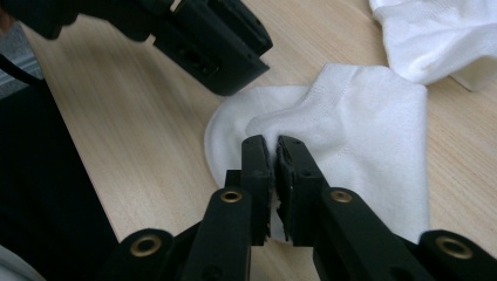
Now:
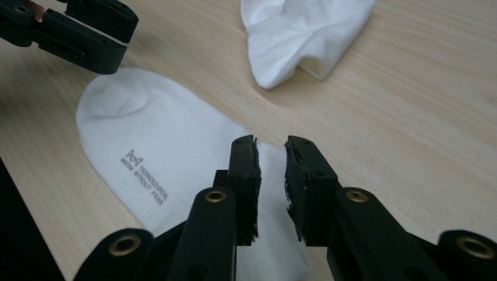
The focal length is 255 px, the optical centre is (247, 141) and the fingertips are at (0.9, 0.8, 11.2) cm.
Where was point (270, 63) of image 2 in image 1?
[410, 57]
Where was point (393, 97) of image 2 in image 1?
out of view
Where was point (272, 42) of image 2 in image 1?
[411, 32]
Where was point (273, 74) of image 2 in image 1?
[414, 70]
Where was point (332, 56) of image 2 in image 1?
out of view
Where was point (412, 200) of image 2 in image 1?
out of view
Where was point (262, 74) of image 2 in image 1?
[402, 68]
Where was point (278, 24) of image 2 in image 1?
[419, 11]
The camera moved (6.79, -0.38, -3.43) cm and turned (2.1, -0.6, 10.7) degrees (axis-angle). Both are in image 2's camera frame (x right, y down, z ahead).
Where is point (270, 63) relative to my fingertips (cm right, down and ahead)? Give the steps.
Match in image 1: (410, 57)
Lens distortion: small
Without the rotation = (410, 57) rotated by (-2.1, 0.6, -10.7) degrees = (394, 38)
Disparity in x = 394 - 270 = 124 px
Pixels from centre = 394 - 247 = 147 px
Depth = (focal length * move right - pixels from centre * move ahead) / disparity = (255 * 6.79 - 147 * (-3.43)) / 124 = (1731.45 - (-504.21)) / 124 = 2235.66 / 124 = 18.0 cm
Right of the camera = (x - centre x) * depth / focal length = (270 - 247) * 18.0 / 255 = 1.6 cm
Down from the camera = (y - centre y) * depth / focal length = (63 - 141) * 18.0 / 255 = -5.5 cm
Offset = (right, down, depth) - fingertips = (1.6, -5.5, 18.0) - (0.9, 0.8, 11.2) = (0.7, -6.3, 6.8) cm
Is that point where the fingertips would close? no
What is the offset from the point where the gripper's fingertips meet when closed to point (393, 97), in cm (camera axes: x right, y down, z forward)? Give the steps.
Match in image 1: out of view, so can't triangulate
Estimated depth ≈ 16.3 cm
Right of the camera = (x - centre x) * depth / focal length = (393 - 247) * 16.3 / 255 = 9.3 cm
Down from the camera = (y - centre y) * depth / focal length = (97 - 141) * 16.3 / 255 = -2.8 cm
Offset = (right, down, depth) - fingertips = (9.3, -2.8, 16.3) - (0.9, 0.8, 11.2) = (8.4, -3.6, 5.1) cm
Is that point where the fingertips would close? no
